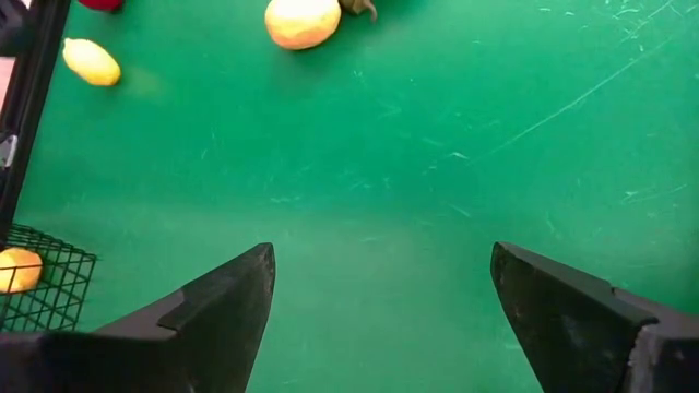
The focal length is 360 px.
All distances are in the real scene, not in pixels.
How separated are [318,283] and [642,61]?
336 mm

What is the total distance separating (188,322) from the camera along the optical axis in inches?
2.40

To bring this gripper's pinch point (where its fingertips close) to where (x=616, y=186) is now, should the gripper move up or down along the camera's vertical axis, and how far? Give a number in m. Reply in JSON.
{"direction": "up", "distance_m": 0.027}

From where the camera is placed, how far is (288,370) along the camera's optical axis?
34.9 centimetres

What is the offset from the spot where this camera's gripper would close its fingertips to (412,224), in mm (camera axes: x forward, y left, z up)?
(218, -41, -6)

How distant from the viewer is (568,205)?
0.932ft

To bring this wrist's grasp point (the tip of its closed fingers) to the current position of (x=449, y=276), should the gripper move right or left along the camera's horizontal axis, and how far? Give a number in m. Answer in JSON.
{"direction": "right", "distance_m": 0.070}

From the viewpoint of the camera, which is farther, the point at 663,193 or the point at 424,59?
the point at 424,59

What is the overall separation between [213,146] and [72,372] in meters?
0.420

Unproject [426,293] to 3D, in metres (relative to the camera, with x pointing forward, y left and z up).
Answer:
(0.313, -0.062, -0.085)

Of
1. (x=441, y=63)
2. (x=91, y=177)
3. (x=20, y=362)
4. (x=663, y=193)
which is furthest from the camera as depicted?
(x=91, y=177)

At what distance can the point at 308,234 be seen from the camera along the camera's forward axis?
364mm

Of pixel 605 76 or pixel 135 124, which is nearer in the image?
pixel 605 76

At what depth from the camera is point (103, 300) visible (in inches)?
17.96

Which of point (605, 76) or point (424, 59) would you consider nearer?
point (605, 76)

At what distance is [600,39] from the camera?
293mm

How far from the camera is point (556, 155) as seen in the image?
292 mm

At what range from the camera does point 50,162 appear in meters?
0.540

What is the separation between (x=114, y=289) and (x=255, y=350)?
46.9cm

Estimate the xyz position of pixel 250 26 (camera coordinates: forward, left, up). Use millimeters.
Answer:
(432, 130, 210)

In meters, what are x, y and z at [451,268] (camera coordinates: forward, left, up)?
(0.309, -0.083, -0.061)

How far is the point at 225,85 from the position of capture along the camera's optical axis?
43.3cm

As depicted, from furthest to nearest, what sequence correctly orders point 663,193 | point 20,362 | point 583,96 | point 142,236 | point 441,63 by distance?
1. point 142,236
2. point 441,63
3. point 583,96
4. point 663,193
5. point 20,362

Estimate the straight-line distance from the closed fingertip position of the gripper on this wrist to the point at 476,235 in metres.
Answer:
0.218

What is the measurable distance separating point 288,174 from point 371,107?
0.113 metres

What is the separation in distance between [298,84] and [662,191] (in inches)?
13.54

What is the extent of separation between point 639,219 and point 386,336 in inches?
8.79
